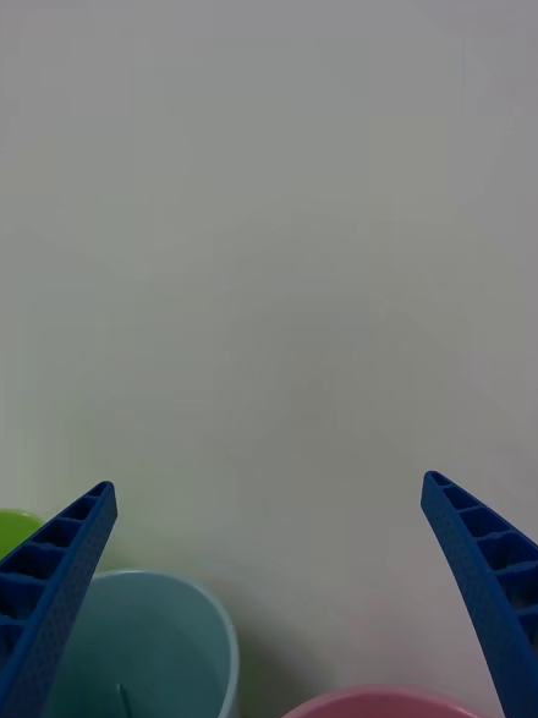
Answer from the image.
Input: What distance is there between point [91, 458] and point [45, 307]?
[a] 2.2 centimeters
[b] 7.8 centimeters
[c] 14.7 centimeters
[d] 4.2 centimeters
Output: c
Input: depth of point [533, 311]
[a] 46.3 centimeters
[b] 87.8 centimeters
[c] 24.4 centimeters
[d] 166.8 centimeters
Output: c
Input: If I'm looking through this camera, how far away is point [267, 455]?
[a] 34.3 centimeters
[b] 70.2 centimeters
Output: a
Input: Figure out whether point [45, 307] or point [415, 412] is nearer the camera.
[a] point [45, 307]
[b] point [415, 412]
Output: b
